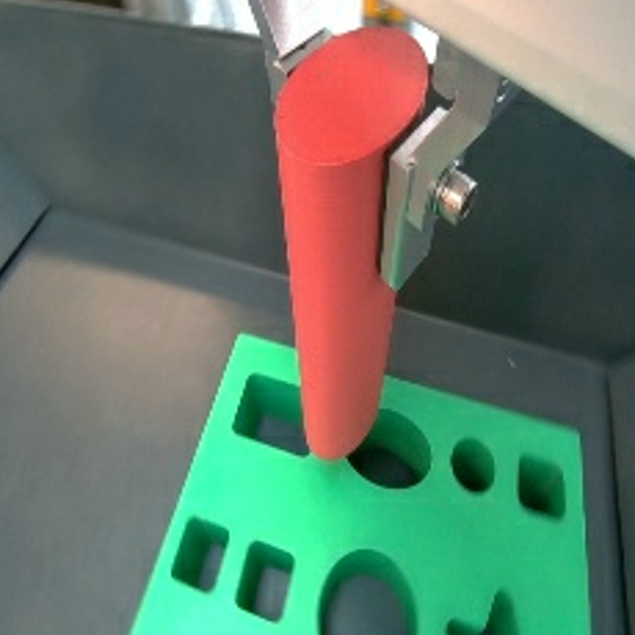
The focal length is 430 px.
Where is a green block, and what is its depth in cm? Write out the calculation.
Location: (481, 523)
Endpoints: (183, 496), (581, 496)
Apparent size = 581 - 183 = 398 px
True size ≈ 23.6 cm
Distance = focal length * true size / apparent size = 430 * 23.6 / 398 = 25.5 cm
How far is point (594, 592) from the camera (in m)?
0.27
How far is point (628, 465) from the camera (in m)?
0.30
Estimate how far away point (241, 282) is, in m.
0.39
